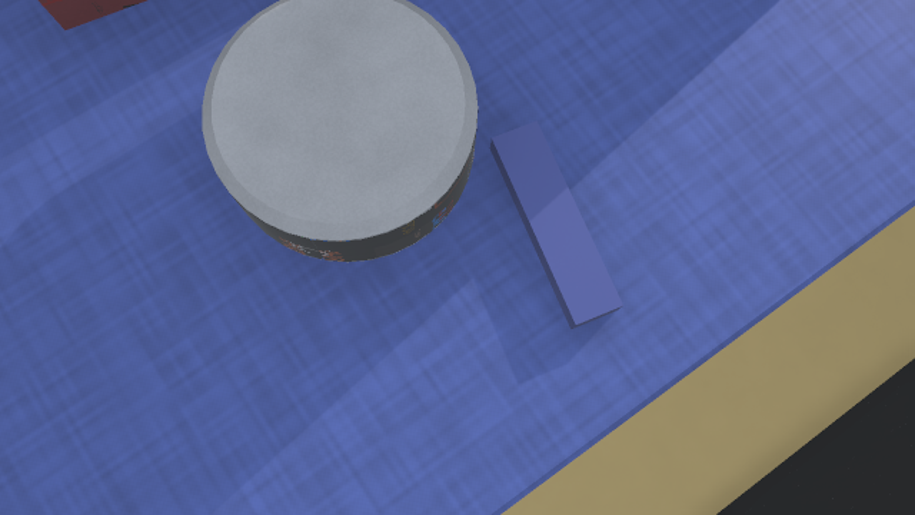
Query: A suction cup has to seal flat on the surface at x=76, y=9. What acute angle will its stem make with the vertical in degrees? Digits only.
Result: 90
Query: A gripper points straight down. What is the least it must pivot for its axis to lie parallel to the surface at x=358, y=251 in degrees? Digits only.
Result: 0
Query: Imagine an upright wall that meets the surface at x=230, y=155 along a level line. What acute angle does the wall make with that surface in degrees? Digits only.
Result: 88
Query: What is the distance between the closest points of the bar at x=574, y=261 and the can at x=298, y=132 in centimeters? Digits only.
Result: 0.5
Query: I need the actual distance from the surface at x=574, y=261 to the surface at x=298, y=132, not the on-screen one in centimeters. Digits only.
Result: 9.6
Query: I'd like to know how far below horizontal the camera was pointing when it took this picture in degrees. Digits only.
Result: 76
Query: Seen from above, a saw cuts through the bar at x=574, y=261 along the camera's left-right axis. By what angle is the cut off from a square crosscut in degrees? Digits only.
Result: 27
